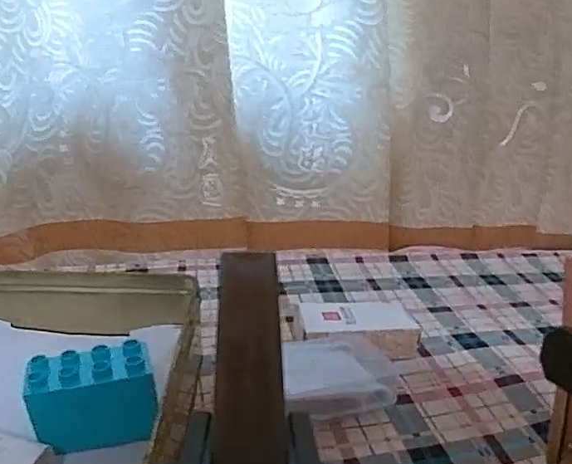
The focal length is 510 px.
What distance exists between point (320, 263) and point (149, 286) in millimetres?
204

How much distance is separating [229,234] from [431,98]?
0.245 meters

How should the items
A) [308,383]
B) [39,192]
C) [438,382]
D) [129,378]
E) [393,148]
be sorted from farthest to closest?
1. [393,148]
2. [39,192]
3. [438,382]
4. [308,383]
5. [129,378]

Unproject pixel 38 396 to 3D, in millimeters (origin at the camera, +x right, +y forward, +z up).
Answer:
(-113, 203, -73)

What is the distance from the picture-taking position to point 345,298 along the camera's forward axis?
1.363 ft

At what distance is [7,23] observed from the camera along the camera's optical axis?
0.384 meters

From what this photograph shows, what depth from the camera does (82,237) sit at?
0.477m

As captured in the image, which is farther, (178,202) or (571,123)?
(571,123)

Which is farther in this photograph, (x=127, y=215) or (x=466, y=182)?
(x=466, y=182)

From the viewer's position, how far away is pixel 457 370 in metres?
0.314

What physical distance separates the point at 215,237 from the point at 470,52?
0.319 meters

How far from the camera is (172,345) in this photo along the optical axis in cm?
30.7

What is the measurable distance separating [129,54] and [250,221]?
0.200 metres

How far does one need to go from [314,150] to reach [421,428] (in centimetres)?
29.1

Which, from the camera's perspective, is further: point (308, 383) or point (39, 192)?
point (39, 192)

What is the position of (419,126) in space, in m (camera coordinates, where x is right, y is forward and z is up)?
(0.135, 0.495, 0.109)

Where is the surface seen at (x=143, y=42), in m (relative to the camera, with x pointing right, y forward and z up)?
(-0.121, 0.411, 0.169)

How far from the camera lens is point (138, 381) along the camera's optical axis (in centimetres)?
21.9

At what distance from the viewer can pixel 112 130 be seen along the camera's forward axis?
1.466ft

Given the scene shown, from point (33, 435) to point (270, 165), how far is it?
330 millimetres

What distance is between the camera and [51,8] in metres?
0.414

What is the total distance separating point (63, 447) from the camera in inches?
8.35

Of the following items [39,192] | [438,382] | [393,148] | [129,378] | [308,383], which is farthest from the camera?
[393,148]
